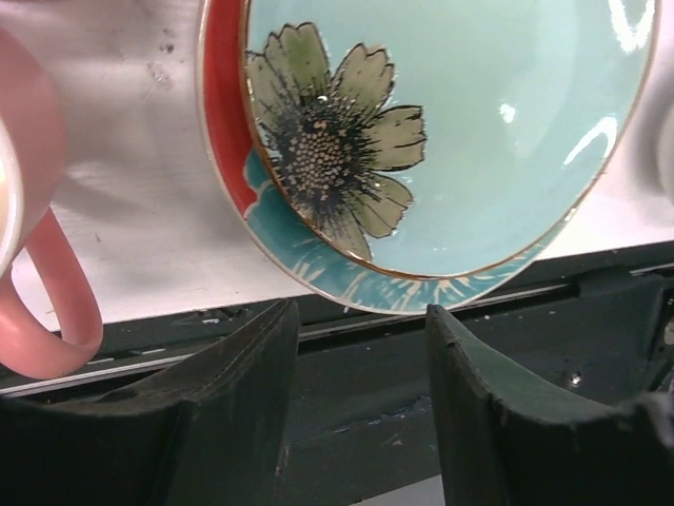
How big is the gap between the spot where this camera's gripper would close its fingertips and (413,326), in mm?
143

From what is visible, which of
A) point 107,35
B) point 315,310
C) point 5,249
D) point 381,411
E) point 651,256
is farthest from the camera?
point 651,256

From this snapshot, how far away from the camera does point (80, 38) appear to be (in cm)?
17.7

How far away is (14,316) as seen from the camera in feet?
0.391

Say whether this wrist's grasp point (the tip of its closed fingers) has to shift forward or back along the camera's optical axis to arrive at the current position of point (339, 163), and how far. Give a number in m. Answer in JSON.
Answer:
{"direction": "forward", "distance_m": 0.052}

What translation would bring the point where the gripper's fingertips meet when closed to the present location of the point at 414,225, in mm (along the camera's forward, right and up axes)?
(75, 31, 33)

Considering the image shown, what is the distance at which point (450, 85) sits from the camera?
0.681ft

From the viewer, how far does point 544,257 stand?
0.960ft

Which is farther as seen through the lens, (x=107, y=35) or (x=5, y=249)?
(x=107, y=35)

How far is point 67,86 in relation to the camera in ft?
0.596

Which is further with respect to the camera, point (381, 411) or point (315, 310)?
point (381, 411)

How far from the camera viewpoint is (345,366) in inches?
10.83

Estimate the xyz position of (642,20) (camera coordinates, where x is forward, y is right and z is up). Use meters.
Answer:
(0.204, 0.145, 0.111)

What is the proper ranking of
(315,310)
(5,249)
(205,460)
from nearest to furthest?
(205,460) < (5,249) < (315,310)

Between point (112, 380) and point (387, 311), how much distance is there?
5.63 inches

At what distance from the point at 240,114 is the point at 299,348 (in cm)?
14.0

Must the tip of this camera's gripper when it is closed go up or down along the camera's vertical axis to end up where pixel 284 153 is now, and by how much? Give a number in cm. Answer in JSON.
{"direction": "up", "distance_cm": 5.8}

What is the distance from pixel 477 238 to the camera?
0.768ft

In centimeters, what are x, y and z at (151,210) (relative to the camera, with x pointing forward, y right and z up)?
(20.7, -8.1, 1.9)

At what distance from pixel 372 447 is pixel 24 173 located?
26.4cm

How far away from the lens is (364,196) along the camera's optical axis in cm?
21.0

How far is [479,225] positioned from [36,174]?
189 mm

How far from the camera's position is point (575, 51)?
0.214m

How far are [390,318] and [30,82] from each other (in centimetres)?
20.6

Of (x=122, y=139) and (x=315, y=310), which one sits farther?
(x=315, y=310)

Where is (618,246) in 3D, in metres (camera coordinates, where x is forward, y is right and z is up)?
(0.311, 0.203, 0.005)

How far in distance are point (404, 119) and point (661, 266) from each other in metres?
0.276
